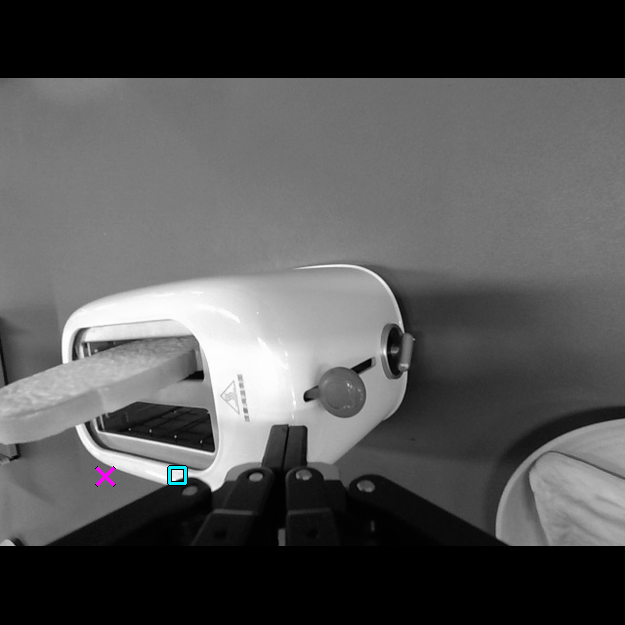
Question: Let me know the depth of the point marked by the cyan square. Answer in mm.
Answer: 227 mm

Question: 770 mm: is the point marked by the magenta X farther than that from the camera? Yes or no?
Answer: No

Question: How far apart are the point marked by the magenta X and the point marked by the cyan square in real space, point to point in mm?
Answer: 477 mm

